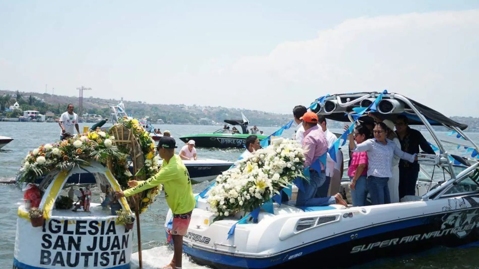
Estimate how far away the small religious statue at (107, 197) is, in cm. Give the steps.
Opposite edges: (108, 185), (104, 207)
Real size: about 29.2 cm
Size in the image = sqrt((108 - 104)^2 + (207 - 185)^2) = 22 px
Focal length: about 520 px
Distance from the camera = focal length * real size / size in the image = 520 * 29.2 / 22 = 690.2 cm
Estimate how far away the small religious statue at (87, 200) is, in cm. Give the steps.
Opposite edges: (88, 184), (87, 211)
Real size: about 34.5 cm
Size in the image = sqrt((88 - 87)^2 + (211 - 184)^2) = 27 px
Distance from the camera = focal length * real size / size in the image = 520 * 34.5 / 27 = 664.4 cm
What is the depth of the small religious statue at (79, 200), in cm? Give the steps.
Opposite edges: (79, 187), (76, 211)
Real size: about 31.2 cm
Size in the image = sqrt((79 - 76)^2 + (211 - 187)^2) = 24 px
Distance from the camera = focal length * real size / size in the image = 520 * 31.2 / 24 = 676.0 cm
